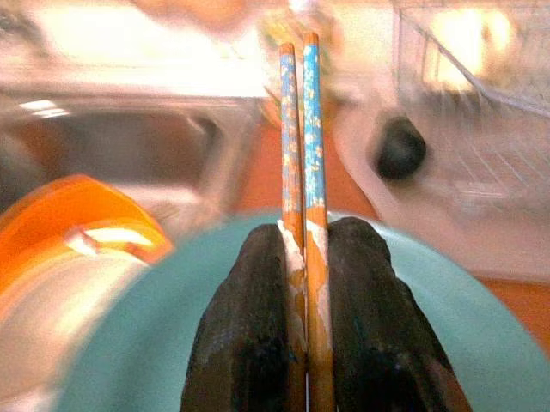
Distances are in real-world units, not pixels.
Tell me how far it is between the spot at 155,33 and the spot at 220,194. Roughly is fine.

Roughly 32 cm.

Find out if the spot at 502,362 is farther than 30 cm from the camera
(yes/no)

No.

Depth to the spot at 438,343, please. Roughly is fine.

Roughly 6 cm.

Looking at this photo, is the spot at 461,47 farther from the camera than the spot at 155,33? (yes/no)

No.

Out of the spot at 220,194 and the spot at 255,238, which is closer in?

The spot at 255,238.

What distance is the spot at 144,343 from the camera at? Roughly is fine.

Roughly 19 cm.

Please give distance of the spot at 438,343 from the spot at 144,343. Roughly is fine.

Roughly 17 cm.

